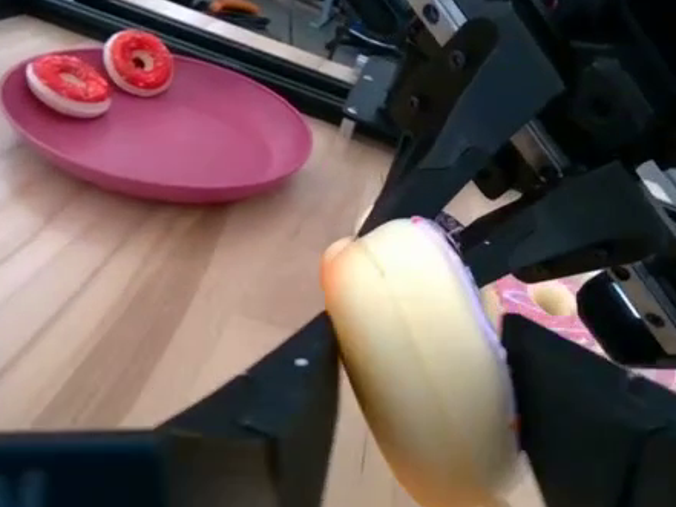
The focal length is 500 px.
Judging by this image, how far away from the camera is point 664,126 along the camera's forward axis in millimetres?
132

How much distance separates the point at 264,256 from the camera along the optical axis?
29.3 cm

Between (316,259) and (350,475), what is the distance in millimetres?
135

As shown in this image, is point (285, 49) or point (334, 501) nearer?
point (334, 501)

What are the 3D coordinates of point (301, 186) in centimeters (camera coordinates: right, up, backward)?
(-2.6, 4.9, -36.5)

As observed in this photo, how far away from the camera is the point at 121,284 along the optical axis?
0.248 metres

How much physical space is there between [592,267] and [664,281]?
1.12 inches

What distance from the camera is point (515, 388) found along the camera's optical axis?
0.302ft

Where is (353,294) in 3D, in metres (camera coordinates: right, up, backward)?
(0.003, -0.008, -0.091)

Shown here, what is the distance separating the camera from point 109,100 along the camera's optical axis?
13.94 inches

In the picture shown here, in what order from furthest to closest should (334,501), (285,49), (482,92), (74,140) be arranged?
(285,49)
(74,140)
(334,501)
(482,92)

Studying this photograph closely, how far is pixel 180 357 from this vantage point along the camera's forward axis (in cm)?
22.4

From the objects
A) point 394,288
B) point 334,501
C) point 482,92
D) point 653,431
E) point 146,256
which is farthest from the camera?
point 146,256

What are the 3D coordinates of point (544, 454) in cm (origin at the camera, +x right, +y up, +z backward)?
(3.5, -3.4, -8.2)

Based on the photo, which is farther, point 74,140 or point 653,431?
point 74,140

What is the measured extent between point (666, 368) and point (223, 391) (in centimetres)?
15.7

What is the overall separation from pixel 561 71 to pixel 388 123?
0.324m

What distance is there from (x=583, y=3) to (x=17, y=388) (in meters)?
0.231

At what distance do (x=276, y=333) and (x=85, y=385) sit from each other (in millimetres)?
85

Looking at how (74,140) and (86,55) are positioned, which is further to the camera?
(86,55)

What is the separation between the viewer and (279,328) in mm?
252

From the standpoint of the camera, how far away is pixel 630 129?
0.131 m

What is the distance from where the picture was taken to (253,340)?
0.794 ft
